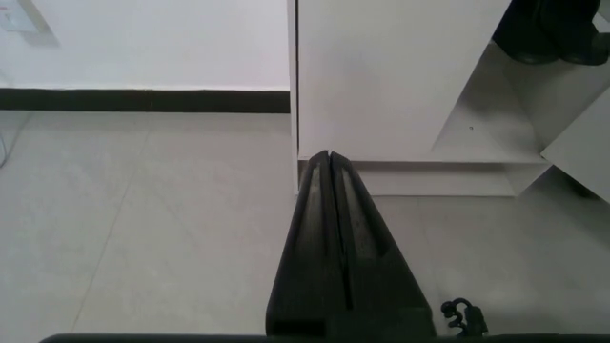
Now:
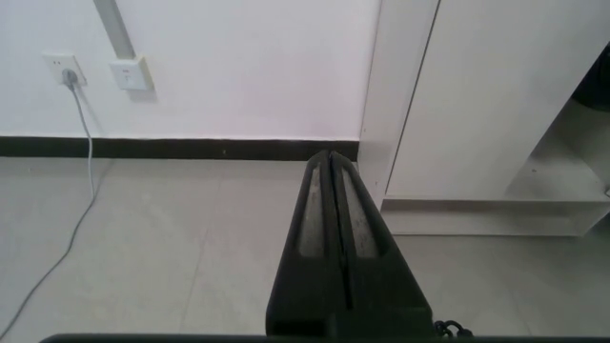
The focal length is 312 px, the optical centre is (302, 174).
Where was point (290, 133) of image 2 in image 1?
[217, 83]
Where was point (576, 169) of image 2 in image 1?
[517, 126]
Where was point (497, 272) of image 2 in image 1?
[422, 235]
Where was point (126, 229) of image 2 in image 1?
[39, 188]
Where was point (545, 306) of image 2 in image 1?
[464, 269]
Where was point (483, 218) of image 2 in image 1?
[419, 177]
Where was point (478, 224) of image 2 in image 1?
[413, 184]
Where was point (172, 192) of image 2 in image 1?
[92, 149]
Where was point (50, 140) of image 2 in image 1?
out of view
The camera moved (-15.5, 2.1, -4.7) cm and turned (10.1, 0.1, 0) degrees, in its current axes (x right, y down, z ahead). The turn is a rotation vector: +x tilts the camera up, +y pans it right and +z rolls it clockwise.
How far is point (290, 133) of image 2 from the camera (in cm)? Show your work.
Match in image 1: (217, 83)
Lens distortion: small
With the camera's turn undone = (217, 83) rotated by (-10.1, -0.1, 0) degrees = (219, 140)
Shift in x = 219 - 290 = -71 px
Pixels from centre = 219 - 302 = -83 px
Depth = (focal length · move right - pixels from centre · move ahead) / shift = (312 · (-15.5) - (-83) · (-4.7)) / (-71) = (-4836 - 390.1) / (-71) = -5226.1 / (-71) = 73.6 cm
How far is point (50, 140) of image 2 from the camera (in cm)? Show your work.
Match in image 1: out of view, so can't triangulate
Depth by eye ≈ 73.3 cm
